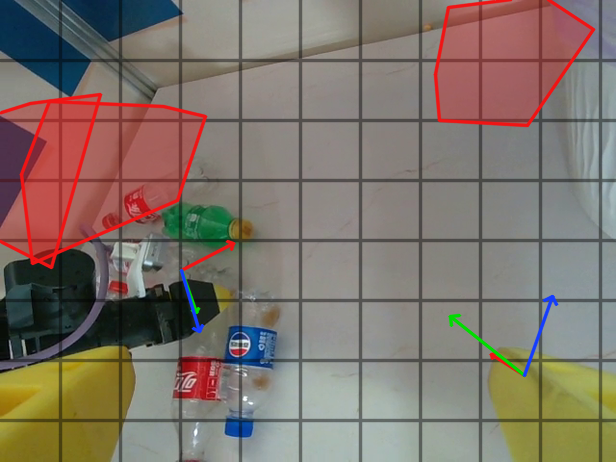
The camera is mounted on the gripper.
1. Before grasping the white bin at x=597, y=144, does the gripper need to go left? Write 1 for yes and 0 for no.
0
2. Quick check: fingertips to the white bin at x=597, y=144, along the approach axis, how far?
20.1cm
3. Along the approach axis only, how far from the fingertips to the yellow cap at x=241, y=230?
38.6cm
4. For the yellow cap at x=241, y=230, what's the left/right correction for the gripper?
9.3cm left
